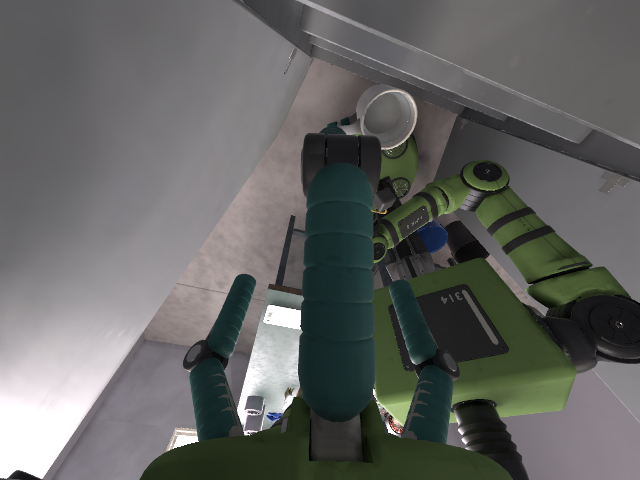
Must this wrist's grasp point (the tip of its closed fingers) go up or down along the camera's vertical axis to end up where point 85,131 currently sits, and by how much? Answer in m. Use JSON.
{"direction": "up", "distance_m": 0.043}

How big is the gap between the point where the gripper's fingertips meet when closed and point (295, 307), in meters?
1.10

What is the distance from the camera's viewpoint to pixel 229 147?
0.30 m

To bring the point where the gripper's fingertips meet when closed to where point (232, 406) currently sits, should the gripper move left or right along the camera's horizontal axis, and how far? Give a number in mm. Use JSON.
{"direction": "left", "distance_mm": 36}

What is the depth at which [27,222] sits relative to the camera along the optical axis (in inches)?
2.94

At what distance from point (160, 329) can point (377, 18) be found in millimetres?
3437

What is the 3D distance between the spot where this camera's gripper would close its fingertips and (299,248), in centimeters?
178.9

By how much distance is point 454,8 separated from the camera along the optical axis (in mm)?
254

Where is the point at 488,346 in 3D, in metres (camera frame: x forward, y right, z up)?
(0.346, 0.259, -0.164)

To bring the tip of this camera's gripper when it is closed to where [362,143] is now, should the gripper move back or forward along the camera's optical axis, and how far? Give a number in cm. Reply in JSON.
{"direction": "back", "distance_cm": 8.6}

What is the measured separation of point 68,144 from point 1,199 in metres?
0.02

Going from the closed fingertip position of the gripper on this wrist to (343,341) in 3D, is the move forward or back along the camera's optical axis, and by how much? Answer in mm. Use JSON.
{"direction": "back", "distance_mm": 95}

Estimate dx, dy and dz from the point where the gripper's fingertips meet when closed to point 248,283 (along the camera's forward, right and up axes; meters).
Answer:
(0.007, -0.047, -0.022)

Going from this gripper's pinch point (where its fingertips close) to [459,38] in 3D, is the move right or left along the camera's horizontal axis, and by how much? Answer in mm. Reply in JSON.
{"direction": "right", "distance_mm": 164}

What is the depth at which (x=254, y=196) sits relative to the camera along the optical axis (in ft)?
5.32

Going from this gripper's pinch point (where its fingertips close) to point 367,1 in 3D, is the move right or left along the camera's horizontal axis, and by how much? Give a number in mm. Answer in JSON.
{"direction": "right", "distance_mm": 50}

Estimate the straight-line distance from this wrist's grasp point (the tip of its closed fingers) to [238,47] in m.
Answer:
0.17

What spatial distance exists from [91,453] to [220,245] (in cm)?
227.9

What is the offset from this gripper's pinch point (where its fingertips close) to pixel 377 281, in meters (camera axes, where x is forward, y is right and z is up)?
(1.798, 0.490, -0.351)

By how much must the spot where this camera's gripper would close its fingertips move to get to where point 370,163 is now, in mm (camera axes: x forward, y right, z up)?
(-87, 7, 20)
